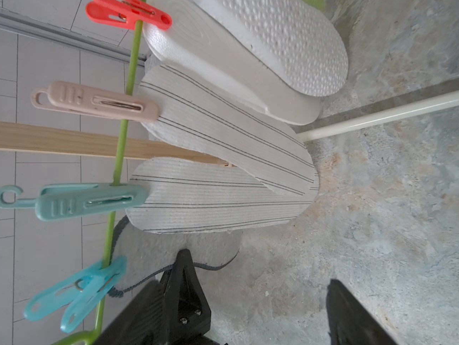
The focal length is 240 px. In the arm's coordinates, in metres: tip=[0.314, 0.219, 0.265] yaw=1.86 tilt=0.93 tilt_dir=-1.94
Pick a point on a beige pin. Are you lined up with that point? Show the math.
Beige pin: at (94, 103)
Spot straight below the gripper: (405, 213)
Offset right in the picture ≈ -0.093 m
Offset up in the picture ≈ 0.080 m
Picture right, in the arm's axes = (cos(yaw), sin(yaw)) = (cos(1.86), sin(1.86)) = (-0.285, 0.958)
Picture up, in the arm's axes = (-sin(yaw), cos(yaw)) = (-0.958, -0.285)
Move = offset right * picture right + offset up * picture up = -0.093 * (-0.285, 0.958) + 0.080 * (-0.958, -0.285) = (-0.050, -0.112) m
New position = tip + move = (0.314, 0.219) + (-0.050, -0.112) = (0.264, 0.107) m
Length of the move = sqrt((-0.050)^2 + (-0.112)^2) = 0.123 m
Lined up (within 0.02 m)? 0.123 >= 0.02, so no
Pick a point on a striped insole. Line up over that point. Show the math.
Striped insole: at (216, 201)
Spot straight below the gripper: (405, 213)
Offset right in the picture ≈ -0.105 m
Offset up in the picture ≈ 0.017 m
Picture right, in the arm's axes = (cos(yaw), sin(yaw)) = (cos(1.86), sin(1.86)) = (-0.285, 0.958)
Picture up, in the arm's axes = (-sin(yaw), cos(yaw)) = (-0.958, -0.285)
Move = offset right * picture right + offset up * picture up = -0.105 * (-0.285, 0.958) + 0.017 * (-0.958, -0.285) = (0.014, -0.105) m
New position = tip + move = (0.314, 0.219) + (0.014, -0.105) = (0.328, 0.114) m
Length of the move = sqrt(0.014^2 + (-0.105)^2) = 0.106 m
Lined up before the move (within 0.02 m)? 0.106 >= 0.02, so no
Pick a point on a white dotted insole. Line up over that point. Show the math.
White dotted insole: at (261, 13)
Spot straight below the gripper: (405, 213)
Offset right in the picture ≈ -0.052 m
Offset up in the picture ≈ 0.158 m
Picture right, in the arm's axes = (cos(yaw), sin(yaw)) = (cos(1.86), sin(1.86)) = (-0.285, 0.958)
Picture up, in the arm's axes = (-sin(yaw), cos(yaw)) = (-0.958, -0.285)
Move = offset right * picture right + offset up * picture up = -0.052 * (-0.285, 0.958) + 0.158 * (-0.958, -0.285) = (-0.137, -0.095) m
New position = tip + move = (0.314, 0.219) + (-0.137, -0.095) = (0.177, 0.124) m
Length of the move = sqrt((-0.137)^2 + (-0.095)^2) = 0.167 m
Lined up before the move (within 0.02 m)? 0.167 >= 0.02, so no
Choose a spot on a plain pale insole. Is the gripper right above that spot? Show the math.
Plain pale insole: at (224, 68)
Spot straight below the gripper: (405, 213)
Offset right in the picture ≈ -0.079 m
Offset up in the picture ≈ 0.121 m
Picture right, in the arm's axes = (cos(yaw), sin(yaw)) = (cos(1.86), sin(1.86)) = (-0.285, 0.958)
Picture up, in the arm's axes = (-sin(yaw), cos(yaw)) = (-0.958, -0.285)
Move = offset right * picture right + offset up * picture up = -0.079 * (-0.285, 0.958) + 0.121 * (-0.958, -0.285) = (-0.093, -0.110) m
New position = tip + move = (0.314, 0.219) + (-0.093, -0.110) = (0.221, 0.109) m
Length of the move = sqrt((-0.093)^2 + (-0.110)^2) = 0.144 m
Lined up (within 0.02 m)? 0.144 >= 0.02, so no
